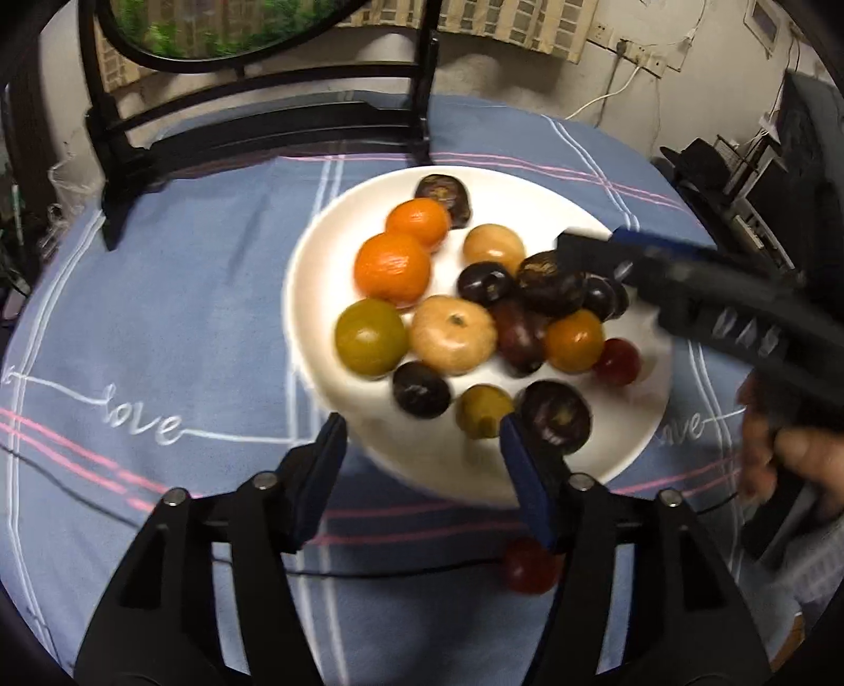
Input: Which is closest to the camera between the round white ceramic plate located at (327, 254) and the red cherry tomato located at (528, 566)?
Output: the red cherry tomato
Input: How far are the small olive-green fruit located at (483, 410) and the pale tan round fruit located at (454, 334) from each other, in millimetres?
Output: 40 mm
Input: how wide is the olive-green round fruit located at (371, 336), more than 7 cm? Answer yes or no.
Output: no
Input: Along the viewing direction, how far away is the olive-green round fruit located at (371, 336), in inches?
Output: 6 in
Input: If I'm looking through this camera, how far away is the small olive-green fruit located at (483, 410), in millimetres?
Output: 148 mm
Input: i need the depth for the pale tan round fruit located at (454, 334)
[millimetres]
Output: 160 mm
